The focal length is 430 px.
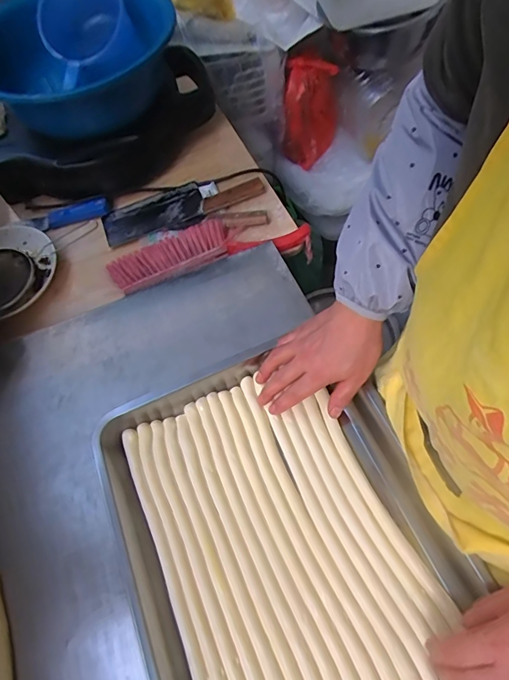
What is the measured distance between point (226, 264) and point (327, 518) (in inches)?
16.08

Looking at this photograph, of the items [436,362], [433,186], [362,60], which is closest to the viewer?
[436,362]

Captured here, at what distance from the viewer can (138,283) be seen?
0.704 meters

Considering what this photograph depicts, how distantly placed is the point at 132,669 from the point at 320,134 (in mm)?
1233

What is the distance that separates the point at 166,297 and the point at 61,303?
186mm

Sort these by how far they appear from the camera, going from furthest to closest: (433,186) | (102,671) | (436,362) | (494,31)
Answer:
(102,671)
(433,186)
(436,362)
(494,31)

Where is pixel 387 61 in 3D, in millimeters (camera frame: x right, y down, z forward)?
(310, -650, 1015)

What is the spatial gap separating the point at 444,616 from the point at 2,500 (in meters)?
0.520

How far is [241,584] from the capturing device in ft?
1.565

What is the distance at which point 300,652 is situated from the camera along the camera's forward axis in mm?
441

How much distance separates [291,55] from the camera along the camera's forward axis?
109.4 cm

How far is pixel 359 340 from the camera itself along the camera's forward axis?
0.488 meters

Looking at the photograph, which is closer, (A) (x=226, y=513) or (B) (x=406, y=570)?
(B) (x=406, y=570)

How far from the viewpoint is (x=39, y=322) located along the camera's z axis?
2.235ft

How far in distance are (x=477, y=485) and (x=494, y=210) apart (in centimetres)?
20.4

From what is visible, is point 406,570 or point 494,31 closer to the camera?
point 494,31

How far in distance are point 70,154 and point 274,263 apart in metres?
0.398

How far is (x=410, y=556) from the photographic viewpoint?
47.3 cm

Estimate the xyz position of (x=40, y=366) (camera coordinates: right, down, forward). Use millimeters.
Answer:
(-308, 38, 628)

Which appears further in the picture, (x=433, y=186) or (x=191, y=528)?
(x=191, y=528)

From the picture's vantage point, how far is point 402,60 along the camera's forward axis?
101.6 centimetres

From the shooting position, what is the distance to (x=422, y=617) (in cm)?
44.0

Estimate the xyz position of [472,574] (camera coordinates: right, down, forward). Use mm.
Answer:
(224, 240, 447)
